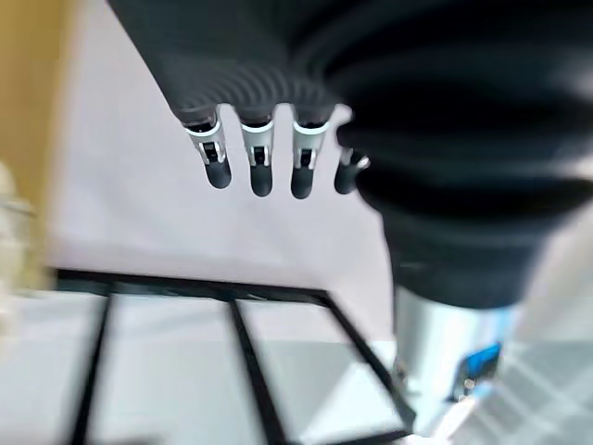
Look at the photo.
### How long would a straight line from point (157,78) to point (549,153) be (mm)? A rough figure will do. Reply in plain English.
The distance of point (157,78) from point (549,153) is about 95 millimeters.

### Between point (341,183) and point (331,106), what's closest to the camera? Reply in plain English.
Of point (341,183) and point (331,106), the lower depth value goes to point (331,106).

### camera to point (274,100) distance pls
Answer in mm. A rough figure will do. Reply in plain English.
In this image, the depth of point (274,100) is roughly 76 millimeters.

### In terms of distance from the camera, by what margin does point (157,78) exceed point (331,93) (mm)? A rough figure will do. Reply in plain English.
The camera's distance to point (157,78) is greater than its distance to point (331,93) by 22 millimeters.

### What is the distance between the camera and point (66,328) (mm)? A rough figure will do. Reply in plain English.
The camera sees point (66,328) at a depth of 316 millimeters.

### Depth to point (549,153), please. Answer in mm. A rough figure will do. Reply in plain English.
Point (549,153) lies at roughly 45 millimeters from the camera.

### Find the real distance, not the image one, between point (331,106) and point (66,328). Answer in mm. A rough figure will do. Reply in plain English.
The vector from point (331,106) to point (66,328) has a length of 382 millimeters.

